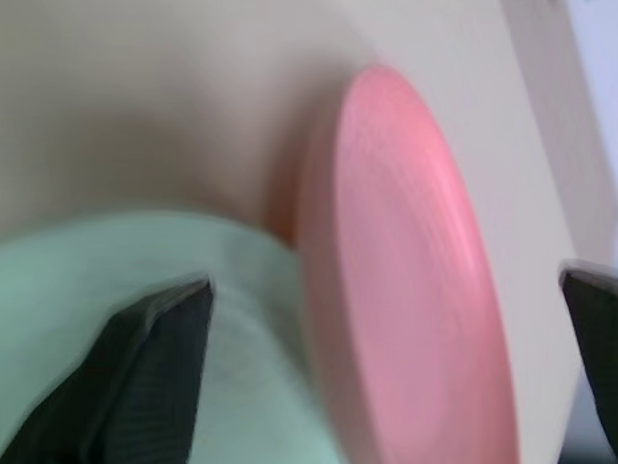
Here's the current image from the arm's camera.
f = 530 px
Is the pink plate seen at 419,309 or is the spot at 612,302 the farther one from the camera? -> That's the pink plate seen at 419,309.
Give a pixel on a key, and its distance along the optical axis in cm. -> This photo doesn't show any key.
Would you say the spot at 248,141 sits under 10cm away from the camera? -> No
